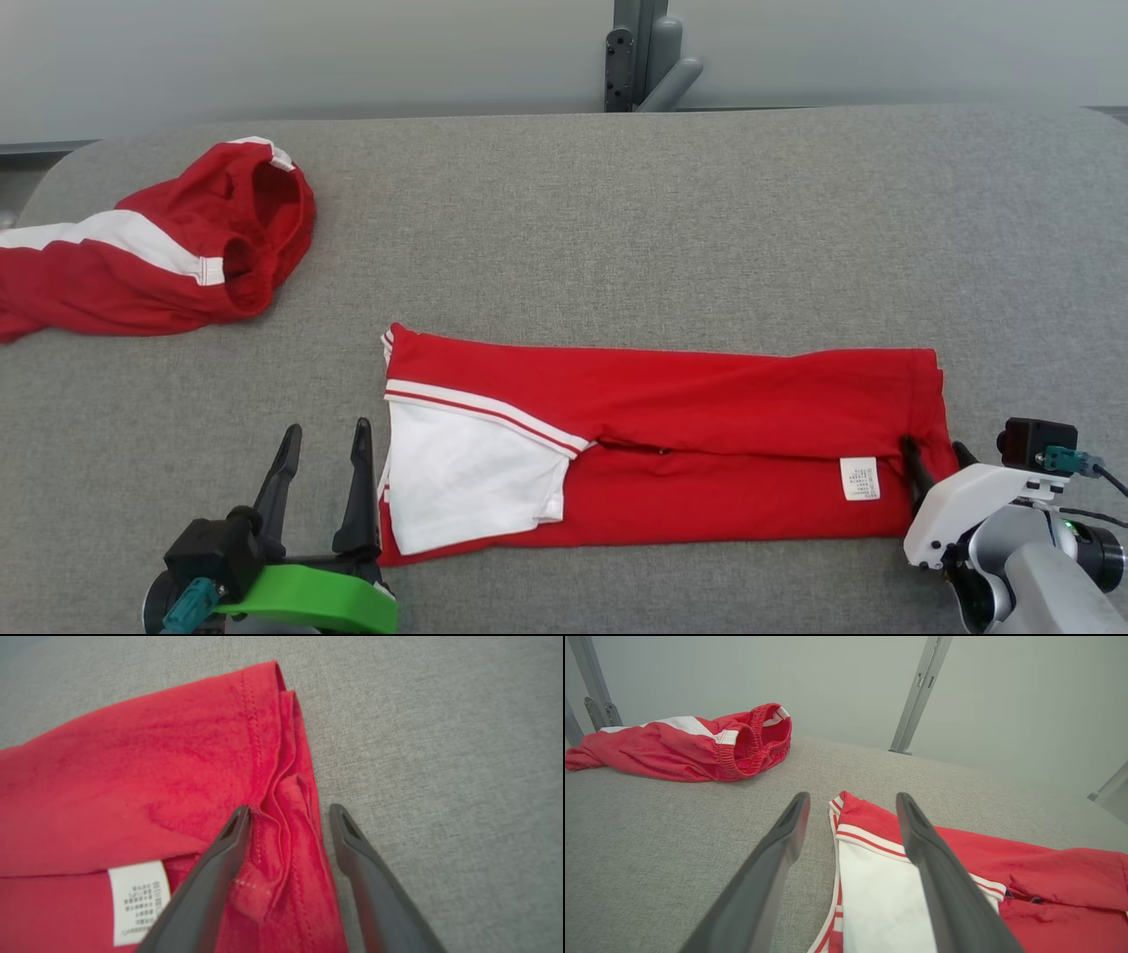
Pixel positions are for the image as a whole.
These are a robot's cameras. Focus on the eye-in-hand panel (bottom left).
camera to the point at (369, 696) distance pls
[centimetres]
11.6

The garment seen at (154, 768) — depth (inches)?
4.4

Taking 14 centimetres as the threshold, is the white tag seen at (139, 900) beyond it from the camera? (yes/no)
no

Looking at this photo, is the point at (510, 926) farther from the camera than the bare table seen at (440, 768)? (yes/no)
no

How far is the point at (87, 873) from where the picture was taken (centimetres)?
9.8

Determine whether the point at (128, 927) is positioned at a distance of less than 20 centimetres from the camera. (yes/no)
yes

